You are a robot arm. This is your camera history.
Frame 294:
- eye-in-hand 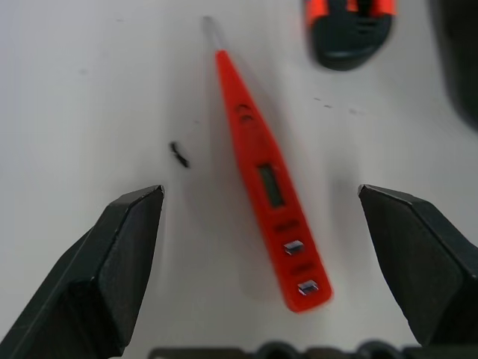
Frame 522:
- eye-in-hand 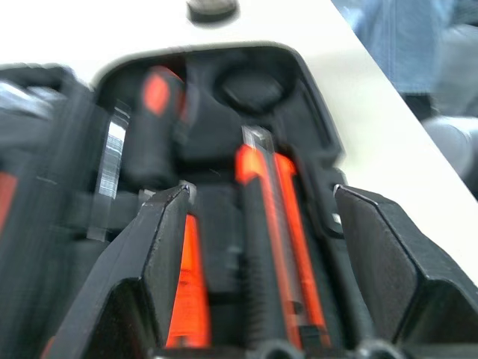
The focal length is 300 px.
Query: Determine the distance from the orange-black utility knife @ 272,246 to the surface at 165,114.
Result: From the orange-black utility knife @ 272,246 to the surface at 165,114 it is 10.1 cm.
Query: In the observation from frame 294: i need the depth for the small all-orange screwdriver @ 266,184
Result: The distance from the camera to the small all-orange screwdriver @ 266,184 is 10.5 cm.
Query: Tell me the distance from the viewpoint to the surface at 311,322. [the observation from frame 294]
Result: The surface at 311,322 is at a depth of 10.3 cm.
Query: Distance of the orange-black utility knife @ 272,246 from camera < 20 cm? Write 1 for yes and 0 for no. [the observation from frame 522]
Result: 1
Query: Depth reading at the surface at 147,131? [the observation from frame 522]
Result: As far as I can tell, the surface at 147,131 is 16.9 cm from the camera.
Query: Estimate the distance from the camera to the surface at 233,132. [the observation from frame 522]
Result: The surface at 233,132 appears at a camera distance of 16.7 cm.
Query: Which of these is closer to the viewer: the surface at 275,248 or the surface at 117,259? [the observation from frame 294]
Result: For the surface at 275,248 versus the surface at 117,259, closer to the camera is the surface at 117,259.
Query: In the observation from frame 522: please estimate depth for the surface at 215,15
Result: The depth of the surface at 215,15 is 28.0 cm.
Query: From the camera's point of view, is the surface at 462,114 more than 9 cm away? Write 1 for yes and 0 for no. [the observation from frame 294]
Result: 1
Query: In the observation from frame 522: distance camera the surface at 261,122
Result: The surface at 261,122 is at a depth of 17.6 cm.
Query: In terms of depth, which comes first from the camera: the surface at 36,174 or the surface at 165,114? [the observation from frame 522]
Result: From the camera's viewpoint, the closer of the surface at 36,174 and the surface at 165,114 is the surface at 36,174.
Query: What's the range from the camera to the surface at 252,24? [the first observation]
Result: The z-distance from the camera to the surface at 252,24 is 12.4 cm.
